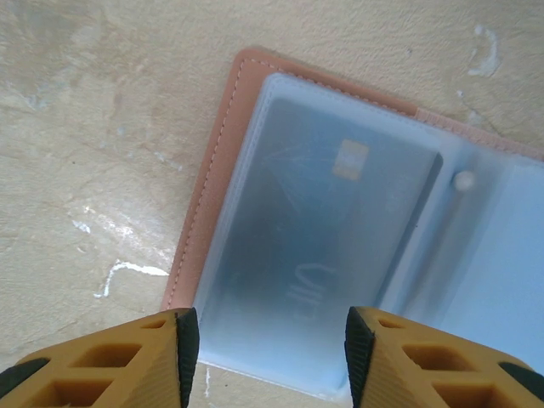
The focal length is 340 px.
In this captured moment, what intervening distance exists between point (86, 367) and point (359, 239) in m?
0.08

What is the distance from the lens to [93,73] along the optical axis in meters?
0.11

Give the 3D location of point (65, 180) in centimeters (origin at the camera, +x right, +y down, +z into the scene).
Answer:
(-7.2, -0.7, 11.7)

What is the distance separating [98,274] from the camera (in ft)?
0.41

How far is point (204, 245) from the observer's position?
11.8 cm

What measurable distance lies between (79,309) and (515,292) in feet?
0.51

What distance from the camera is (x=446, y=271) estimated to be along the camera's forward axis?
110 millimetres

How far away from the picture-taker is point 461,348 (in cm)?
6.8

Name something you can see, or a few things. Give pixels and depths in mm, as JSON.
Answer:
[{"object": "card holder", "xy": [212, 195], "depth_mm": 115}]

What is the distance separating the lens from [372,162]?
10.8 cm

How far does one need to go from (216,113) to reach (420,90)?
0.214 feet

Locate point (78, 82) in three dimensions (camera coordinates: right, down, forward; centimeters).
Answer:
(-6.3, -4.0, 11.0)

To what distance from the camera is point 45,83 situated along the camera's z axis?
111mm

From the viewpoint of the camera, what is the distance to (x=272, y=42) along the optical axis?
0.342 feet
